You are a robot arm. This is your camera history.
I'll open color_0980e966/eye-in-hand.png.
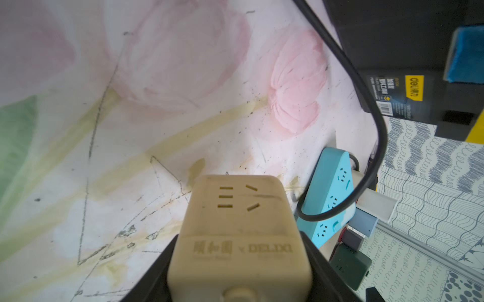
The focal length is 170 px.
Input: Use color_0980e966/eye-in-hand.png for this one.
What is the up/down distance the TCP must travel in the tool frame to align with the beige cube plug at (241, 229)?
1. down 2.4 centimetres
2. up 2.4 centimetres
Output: 2. up 2.4 centimetres
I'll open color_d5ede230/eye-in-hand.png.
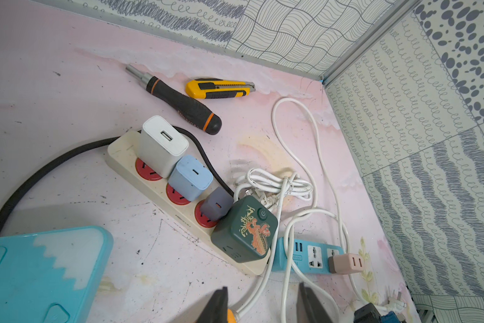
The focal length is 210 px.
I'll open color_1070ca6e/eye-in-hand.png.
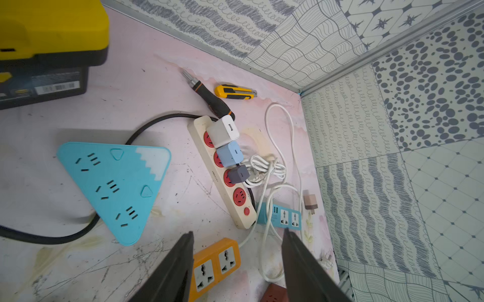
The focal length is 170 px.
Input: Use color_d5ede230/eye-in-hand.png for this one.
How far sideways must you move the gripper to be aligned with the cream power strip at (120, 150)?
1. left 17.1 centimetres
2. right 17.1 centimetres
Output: 1. left 17.1 centimetres
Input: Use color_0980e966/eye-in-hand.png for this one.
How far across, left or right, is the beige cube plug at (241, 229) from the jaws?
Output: right 0.1 centimetres
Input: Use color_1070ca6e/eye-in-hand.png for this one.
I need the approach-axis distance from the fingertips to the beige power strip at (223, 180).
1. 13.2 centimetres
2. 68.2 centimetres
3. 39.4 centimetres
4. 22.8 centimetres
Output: 4. 22.8 centimetres
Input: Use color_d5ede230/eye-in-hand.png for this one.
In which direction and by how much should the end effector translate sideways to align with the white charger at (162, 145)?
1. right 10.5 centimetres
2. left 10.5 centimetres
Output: 2. left 10.5 centimetres
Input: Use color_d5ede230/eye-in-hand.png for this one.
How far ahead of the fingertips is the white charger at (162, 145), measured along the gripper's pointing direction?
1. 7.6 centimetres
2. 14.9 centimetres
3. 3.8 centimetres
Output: 2. 14.9 centimetres
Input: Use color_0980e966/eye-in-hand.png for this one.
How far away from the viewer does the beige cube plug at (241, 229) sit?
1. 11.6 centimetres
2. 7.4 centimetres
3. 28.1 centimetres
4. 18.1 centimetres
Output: 2. 7.4 centimetres
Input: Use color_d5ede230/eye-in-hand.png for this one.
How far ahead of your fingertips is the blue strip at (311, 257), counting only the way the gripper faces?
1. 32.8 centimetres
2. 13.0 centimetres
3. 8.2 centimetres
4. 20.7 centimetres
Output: 4. 20.7 centimetres
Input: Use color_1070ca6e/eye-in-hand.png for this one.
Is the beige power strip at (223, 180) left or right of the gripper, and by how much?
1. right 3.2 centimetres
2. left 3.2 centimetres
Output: 2. left 3.2 centimetres
